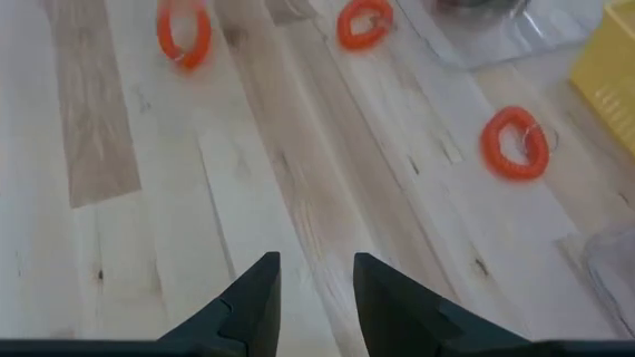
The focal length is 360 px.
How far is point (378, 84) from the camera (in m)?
0.28
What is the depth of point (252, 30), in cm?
30.0
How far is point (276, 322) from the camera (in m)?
0.09
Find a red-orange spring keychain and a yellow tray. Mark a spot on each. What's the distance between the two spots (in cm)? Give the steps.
Red-orange spring keychain: pixel (513, 115), depth ≈ 26.2 cm
Yellow tray: pixel (605, 73), depth ≈ 25.0 cm
Difference across the image ≈ 6.3 cm
Depth difference = 26.2 - 25.0 = 1.2 cm
Straight-line distance = √(difference across the image² + depth difference²) = √(6.3² + 1.2²) = 6.4 cm
